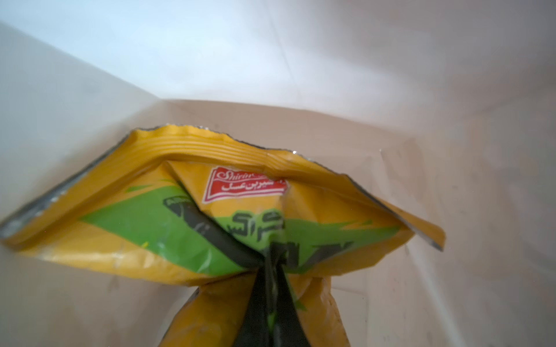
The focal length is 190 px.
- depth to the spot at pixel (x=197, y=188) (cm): 7.5
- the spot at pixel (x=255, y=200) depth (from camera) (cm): 7.3
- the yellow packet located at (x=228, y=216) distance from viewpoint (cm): 7.1
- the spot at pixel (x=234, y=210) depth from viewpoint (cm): 7.1
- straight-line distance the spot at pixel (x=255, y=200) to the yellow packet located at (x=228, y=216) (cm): 1.1
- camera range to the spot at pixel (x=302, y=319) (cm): 7.6
